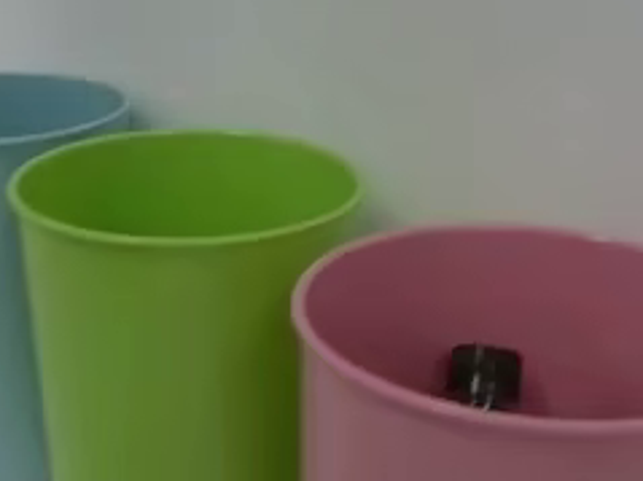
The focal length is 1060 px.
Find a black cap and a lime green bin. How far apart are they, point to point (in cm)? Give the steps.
Black cap: at (485, 377), depth: about 45.1 cm
Lime green bin: at (157, 302), depth: about 43.1 cm
Gap across the image: about 14.1 cm
Depth gap = 45.1 - 43.1 = 2.0 cm
Distance = sqrt(gap across the image^2 + depth gap^2) = sqrt(14.1^2 + 2.0^2) = 14.2 cm
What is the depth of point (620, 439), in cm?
29.3
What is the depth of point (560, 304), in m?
0.435
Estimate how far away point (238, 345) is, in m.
0.445
